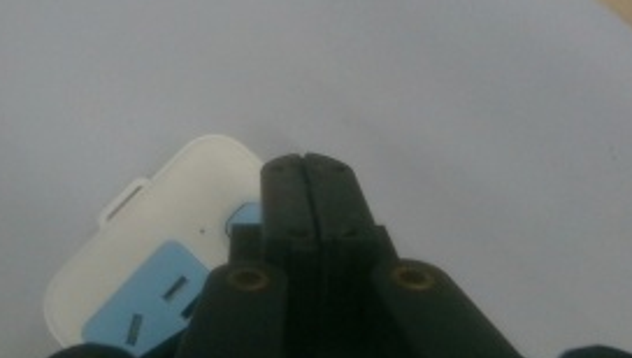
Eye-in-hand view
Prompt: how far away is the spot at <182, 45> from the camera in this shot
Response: about 17.2 centimeters

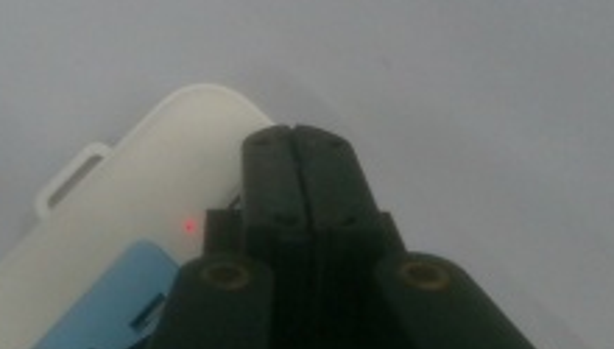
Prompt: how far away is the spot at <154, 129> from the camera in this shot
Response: about 11.1 centimeters

